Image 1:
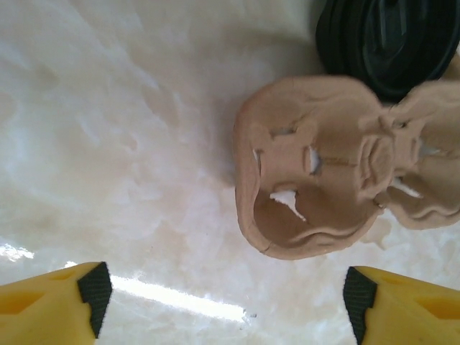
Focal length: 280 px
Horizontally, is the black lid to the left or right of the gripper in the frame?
right

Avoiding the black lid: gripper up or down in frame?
down

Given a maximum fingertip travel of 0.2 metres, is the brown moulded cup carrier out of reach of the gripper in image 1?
no

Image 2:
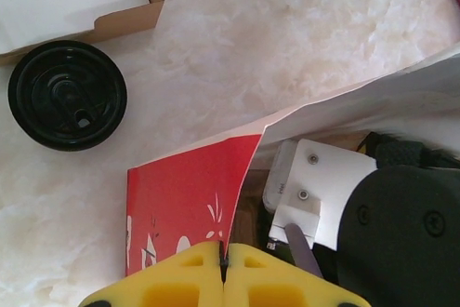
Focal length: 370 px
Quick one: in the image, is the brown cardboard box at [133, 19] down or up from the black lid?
up

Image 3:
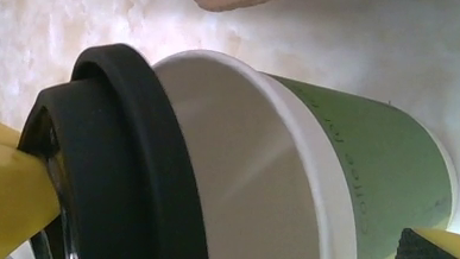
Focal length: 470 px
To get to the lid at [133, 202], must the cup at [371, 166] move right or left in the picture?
left

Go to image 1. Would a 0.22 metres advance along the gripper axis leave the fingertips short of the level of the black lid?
no

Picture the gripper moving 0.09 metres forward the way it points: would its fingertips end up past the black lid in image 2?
no

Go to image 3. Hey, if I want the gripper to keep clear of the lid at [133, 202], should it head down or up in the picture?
down

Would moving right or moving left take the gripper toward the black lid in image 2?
left

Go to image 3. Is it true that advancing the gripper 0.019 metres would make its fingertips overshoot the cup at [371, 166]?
no

